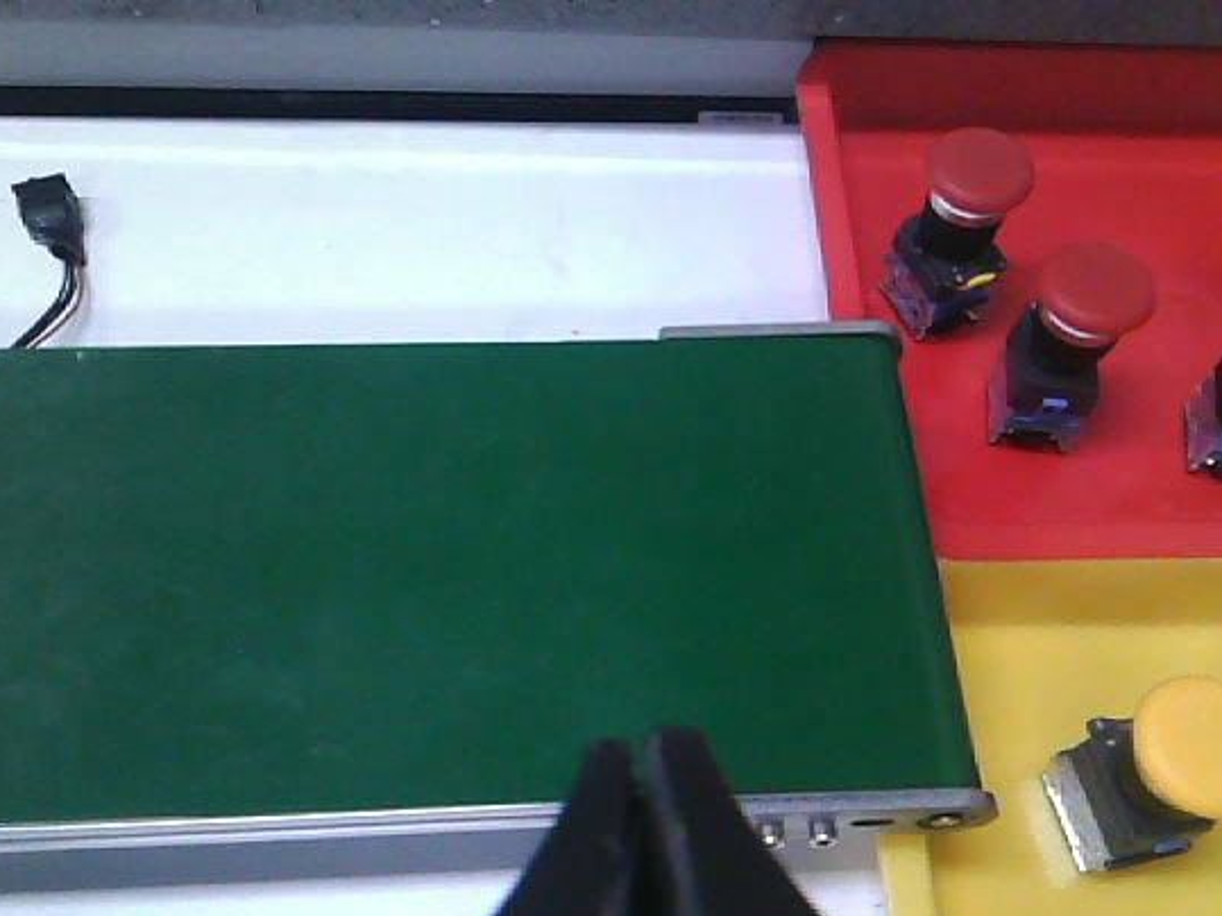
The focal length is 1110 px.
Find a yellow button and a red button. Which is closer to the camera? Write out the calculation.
Yellow button: at (1204, 742), depth ≈ 29.2 cm
Red button: at (978, 168), depth ≈ 39.0 cm
Comparison: 29.2 < 39.0
Answer: yellow button
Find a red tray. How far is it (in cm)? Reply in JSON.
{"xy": [1220, 164], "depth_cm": 50.3}
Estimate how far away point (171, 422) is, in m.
0.338
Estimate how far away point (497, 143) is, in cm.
49.9
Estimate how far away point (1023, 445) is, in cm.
42.2
